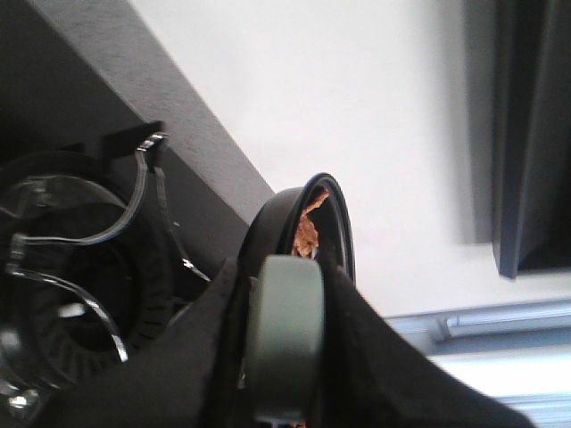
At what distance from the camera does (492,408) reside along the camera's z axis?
0.061 metres

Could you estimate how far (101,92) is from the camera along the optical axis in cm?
34.0

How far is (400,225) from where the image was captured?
74.9 centimetres

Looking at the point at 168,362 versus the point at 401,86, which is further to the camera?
the point at 401,86

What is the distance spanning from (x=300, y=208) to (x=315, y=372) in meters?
0.094

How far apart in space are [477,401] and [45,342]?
21.4 centimetres

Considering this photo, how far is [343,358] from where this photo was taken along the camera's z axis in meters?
0.084

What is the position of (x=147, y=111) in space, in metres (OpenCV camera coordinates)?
(-0.126, -0.075, 0.398)

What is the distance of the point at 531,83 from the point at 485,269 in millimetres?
599

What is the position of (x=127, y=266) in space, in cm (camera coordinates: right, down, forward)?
(-10.2, 4.6, 28.2)

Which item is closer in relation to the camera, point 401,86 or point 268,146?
point 401,86

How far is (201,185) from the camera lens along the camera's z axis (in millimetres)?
462

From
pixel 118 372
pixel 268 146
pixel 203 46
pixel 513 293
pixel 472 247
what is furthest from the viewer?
pixel 513 293

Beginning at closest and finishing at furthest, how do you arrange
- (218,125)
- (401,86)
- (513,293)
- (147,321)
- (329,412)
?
(329,412) < (147,321) < (401,86) < (218,125) < (513,293)

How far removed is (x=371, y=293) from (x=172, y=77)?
76.6 centimetres

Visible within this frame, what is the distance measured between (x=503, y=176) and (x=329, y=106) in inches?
8.60

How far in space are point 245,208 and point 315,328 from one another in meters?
0.469

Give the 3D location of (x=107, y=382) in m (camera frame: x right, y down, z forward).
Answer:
(-0.025, 0.026, 0.062)

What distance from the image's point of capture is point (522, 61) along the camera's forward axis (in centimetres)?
37.1

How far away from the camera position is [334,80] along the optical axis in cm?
46.7

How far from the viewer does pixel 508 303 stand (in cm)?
104.2

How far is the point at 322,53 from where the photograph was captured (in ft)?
1.431

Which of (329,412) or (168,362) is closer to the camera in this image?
(168,362)
